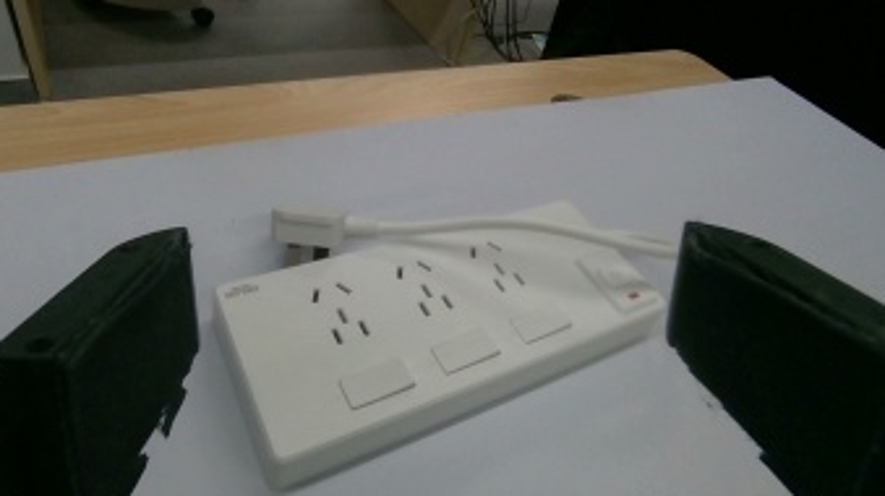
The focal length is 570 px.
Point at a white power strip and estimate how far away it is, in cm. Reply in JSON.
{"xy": [382, 338], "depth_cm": 24.6}
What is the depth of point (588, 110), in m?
0.471
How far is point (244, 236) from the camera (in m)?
0.309
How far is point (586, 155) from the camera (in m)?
0.423
